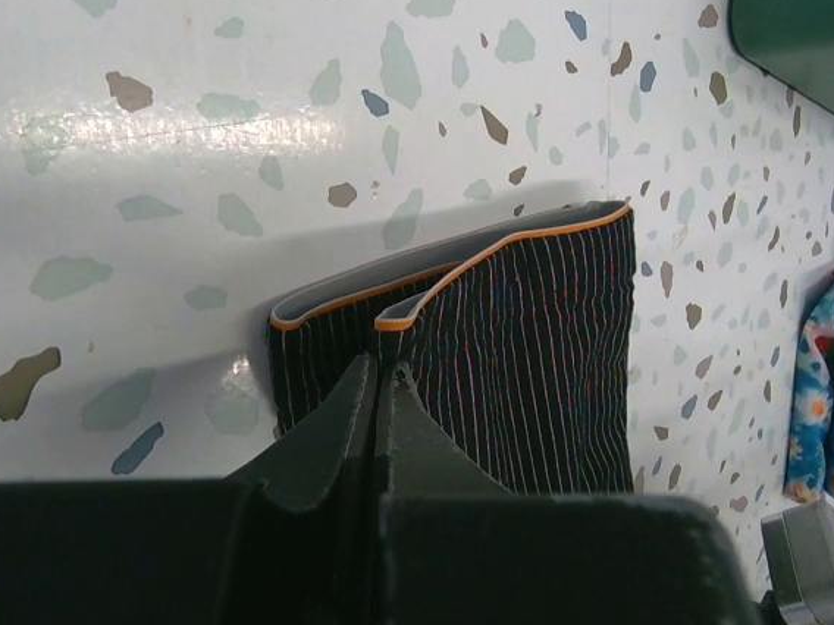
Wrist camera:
Would the cloth at (833, 393) sit on the left once the photo is rotated through 180 degrees?
[1] no
[2] yes
2
To get the cloth at (833, 393) out of the picture by the shortest sideways route, do I slide it left or right?
[1] right
[2] left
1
